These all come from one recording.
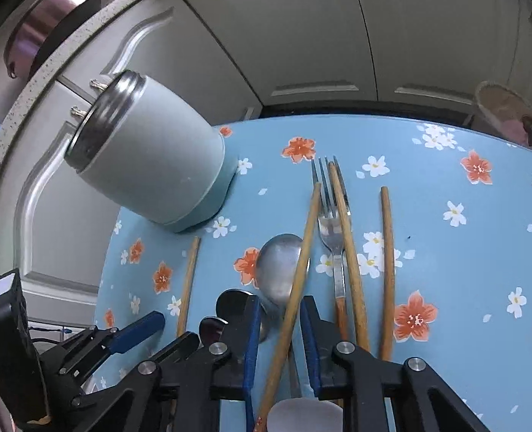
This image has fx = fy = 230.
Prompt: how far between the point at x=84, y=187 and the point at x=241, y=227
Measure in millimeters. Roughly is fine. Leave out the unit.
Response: 393

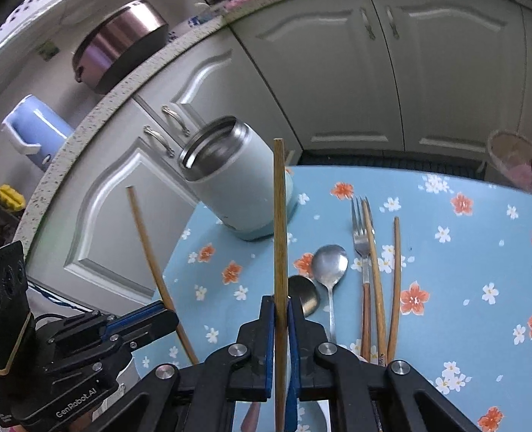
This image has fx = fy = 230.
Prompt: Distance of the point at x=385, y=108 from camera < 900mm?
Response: Yes

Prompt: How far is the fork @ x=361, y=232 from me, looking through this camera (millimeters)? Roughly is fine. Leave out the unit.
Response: 230

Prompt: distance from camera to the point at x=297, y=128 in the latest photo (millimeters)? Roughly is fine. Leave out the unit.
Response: 964

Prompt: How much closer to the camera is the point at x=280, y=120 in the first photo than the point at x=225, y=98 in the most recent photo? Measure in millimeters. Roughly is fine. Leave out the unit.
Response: 439

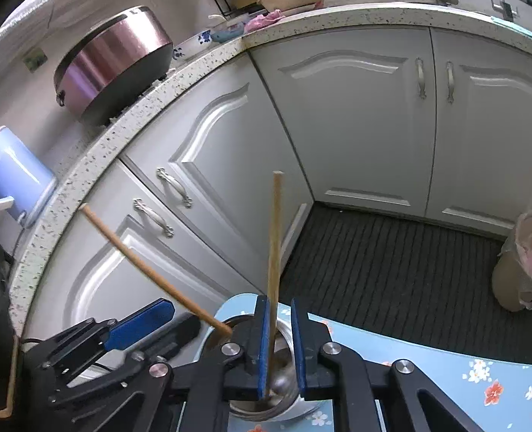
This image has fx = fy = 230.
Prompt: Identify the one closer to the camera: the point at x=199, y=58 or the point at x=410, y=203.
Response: point at x=199, y=58

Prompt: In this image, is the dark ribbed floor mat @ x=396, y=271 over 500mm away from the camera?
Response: Yes

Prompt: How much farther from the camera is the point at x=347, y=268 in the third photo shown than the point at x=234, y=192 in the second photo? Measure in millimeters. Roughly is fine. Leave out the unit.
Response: 570

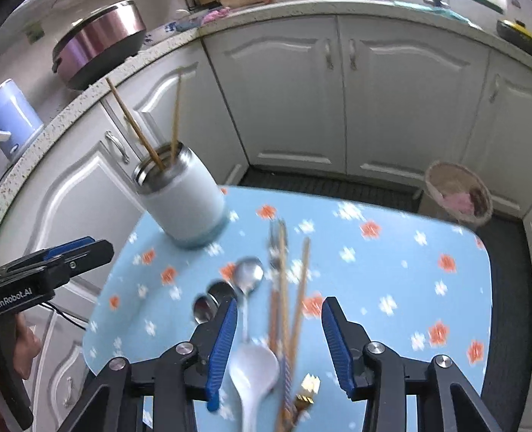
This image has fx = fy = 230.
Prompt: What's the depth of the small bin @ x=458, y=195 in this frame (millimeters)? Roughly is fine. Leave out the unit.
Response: 624

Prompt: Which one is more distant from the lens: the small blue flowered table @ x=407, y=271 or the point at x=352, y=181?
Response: point at x=352, y=181

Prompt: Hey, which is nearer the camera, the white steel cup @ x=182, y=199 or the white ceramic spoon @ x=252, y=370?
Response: white ceramic spoon

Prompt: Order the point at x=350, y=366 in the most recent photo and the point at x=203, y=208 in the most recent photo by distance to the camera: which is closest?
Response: point at x=350, y=366 in the most recent photo

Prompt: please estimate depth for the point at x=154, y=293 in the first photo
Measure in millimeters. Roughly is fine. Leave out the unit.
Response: 205

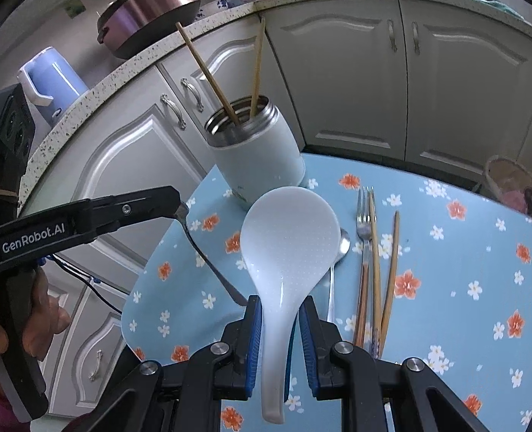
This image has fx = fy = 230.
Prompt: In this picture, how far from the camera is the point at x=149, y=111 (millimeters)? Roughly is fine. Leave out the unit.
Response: 443

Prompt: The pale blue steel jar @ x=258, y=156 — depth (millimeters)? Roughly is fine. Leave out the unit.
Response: 242

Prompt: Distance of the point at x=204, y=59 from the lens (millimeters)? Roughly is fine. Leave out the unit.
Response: 512

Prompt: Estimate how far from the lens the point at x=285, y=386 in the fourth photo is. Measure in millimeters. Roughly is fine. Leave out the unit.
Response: 186

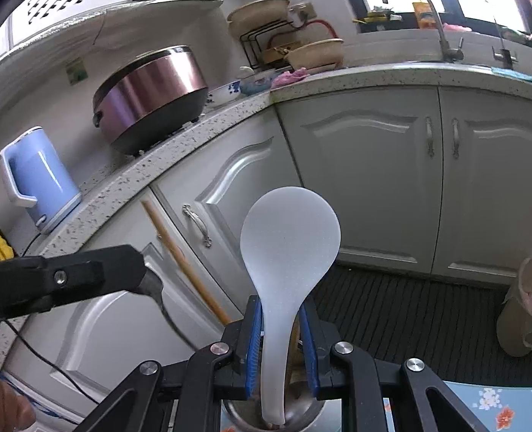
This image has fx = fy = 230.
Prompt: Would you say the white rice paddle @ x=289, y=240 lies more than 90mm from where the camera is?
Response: Yes

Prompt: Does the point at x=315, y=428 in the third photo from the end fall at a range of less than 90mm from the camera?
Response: No

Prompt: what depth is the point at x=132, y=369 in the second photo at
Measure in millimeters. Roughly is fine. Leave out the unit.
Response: 438

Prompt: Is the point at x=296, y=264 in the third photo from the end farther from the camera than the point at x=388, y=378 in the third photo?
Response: Yes

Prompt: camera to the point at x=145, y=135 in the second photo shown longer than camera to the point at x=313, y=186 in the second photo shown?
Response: Yes

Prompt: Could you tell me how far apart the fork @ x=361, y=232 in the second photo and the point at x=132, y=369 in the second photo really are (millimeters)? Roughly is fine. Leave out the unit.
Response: 621

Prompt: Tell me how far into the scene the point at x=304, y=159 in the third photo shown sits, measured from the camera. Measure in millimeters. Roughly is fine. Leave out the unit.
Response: 815

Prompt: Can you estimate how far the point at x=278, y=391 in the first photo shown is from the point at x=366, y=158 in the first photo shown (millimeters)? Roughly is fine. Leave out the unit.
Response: 180

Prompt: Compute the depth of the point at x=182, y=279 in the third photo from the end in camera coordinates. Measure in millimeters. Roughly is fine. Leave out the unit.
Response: 308

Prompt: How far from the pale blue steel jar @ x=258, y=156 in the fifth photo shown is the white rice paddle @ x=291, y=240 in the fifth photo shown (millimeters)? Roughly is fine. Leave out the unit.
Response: 143

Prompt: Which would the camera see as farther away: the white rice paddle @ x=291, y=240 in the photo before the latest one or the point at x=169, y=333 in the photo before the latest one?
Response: point at x=169, y=333 in the photo before the latest one

